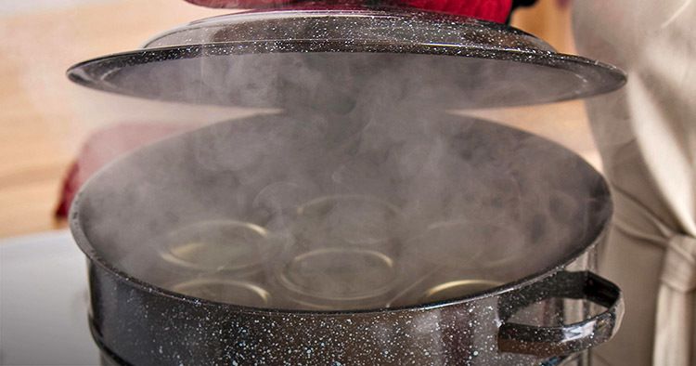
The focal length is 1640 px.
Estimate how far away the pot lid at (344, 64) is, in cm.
102.3
